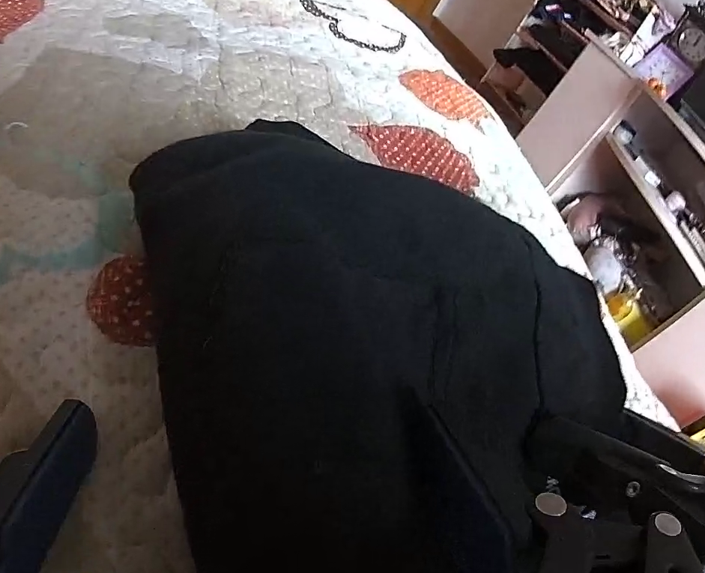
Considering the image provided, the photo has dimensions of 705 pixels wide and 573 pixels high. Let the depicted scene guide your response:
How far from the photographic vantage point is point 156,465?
4.25 inches

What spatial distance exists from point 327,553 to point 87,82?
0.729ft

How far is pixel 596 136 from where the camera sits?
134.9 cm

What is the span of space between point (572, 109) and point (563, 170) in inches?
8.78

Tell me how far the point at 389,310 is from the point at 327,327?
23mm

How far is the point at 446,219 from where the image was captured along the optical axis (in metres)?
0.158

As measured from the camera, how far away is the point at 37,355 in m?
0.106

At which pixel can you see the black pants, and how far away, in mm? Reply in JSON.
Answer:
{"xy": [352, 373], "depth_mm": 110}

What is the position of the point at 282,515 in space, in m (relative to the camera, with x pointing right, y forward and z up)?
(-0.013, 0.087, -0.048)

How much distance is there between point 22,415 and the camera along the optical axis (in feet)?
0.310

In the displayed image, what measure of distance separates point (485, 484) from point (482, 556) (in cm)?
1.5

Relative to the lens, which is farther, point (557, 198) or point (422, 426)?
point (557, 198)

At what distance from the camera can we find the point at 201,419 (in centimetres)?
9.7

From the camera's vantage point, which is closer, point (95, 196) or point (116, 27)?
point (95, 196)

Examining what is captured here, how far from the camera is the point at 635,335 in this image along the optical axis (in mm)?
1229

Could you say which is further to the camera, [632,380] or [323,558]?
[632,380]

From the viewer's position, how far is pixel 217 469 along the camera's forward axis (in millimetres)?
91

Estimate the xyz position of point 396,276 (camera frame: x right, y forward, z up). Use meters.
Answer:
(0.013, 0.139, 0.003)
